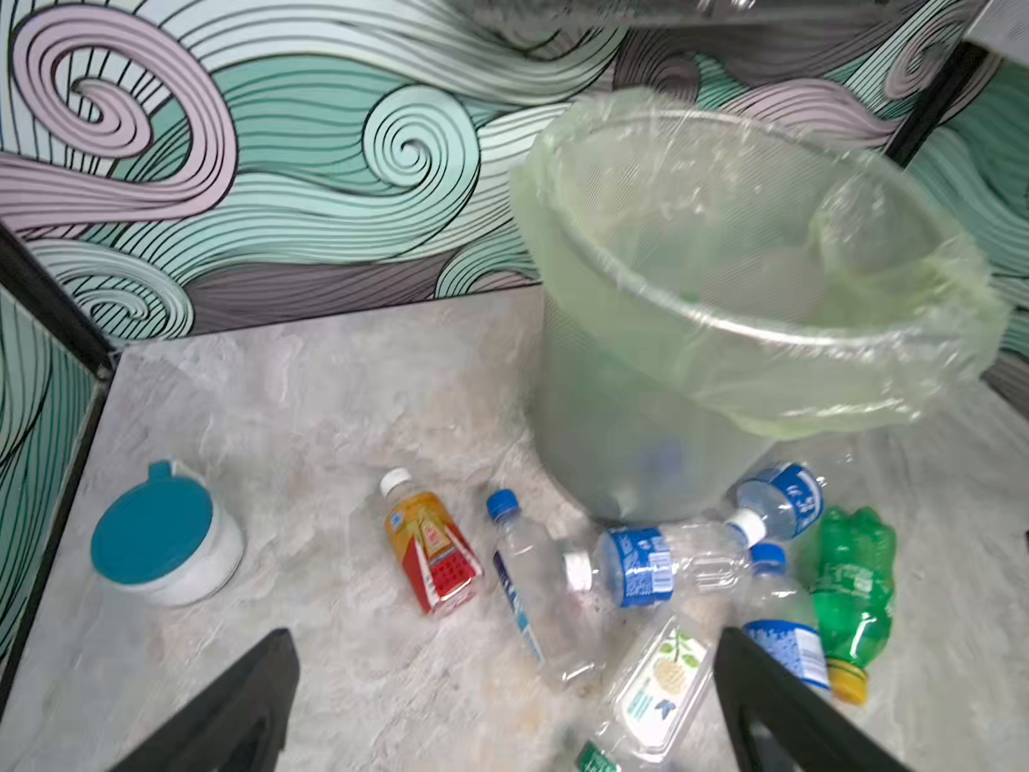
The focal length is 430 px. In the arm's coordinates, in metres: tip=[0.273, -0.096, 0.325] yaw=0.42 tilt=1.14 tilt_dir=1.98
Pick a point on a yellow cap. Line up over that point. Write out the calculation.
Yellow cap: at (847, 679)
Going straight down, the gripper lands at: (487, 737)
Offset right in the picture ≈ 0.282 m
Offset up in the picture ≈ 0.031 m
Picture right, in the arm's axes = (cos(yaw), sin(yaw)) = (cos(0.42), sin(0.42)) = (0.913, 0.408)
Picture up, in the arm's axes = (-sin(yaw), cos(yaw)) = (-0.408, 0.913)
Move = offset right × picture right + offset up × picture up = 0.282 × (0.913, 0.408) + 0.031 × (-0.408, 0.913) = (0.245, 0.143) m
Goal = tip + move = (0.273, -0.096) + (0.245, 0.143) = (0.518, 0.047) m
Distance to move = √(0.245² + 0.143²) = 0.284 m
Lined up before the move (within 0.02 m)? 0.284 ≥ 0.02, so no
